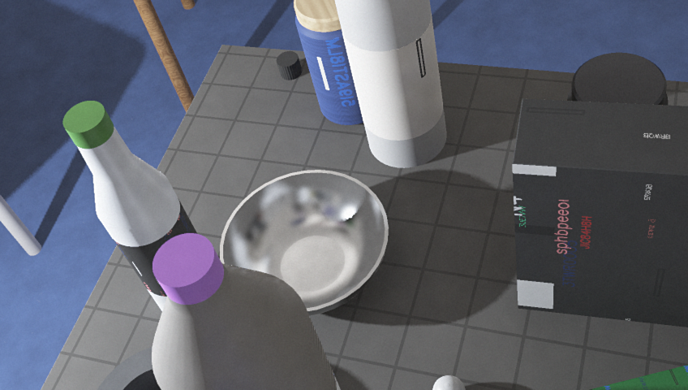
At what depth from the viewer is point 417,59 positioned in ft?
2.353

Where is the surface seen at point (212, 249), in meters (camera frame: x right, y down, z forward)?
(-0.061, 0.026, 0.404)

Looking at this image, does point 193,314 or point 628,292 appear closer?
point 193,314

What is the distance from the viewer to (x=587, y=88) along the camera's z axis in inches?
25.31

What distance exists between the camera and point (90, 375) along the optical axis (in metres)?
0.740

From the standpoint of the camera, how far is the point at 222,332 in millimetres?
419

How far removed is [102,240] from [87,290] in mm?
108

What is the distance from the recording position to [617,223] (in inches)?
23.01

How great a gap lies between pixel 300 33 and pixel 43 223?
3.488 ft

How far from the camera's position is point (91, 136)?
591 millimetres

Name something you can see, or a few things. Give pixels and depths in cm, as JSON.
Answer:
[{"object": "bottle", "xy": [127, 192], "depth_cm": 63.5}]

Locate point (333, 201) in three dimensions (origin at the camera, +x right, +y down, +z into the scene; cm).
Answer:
(-1.0, 0.6, 78.3)

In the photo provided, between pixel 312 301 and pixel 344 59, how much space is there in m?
0.220

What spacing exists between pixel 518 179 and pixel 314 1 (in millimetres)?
294

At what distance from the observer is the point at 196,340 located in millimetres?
420

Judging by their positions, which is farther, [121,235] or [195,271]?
[121,235]

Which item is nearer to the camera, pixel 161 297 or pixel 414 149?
pixel 161 297

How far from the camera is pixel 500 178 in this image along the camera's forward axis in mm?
789
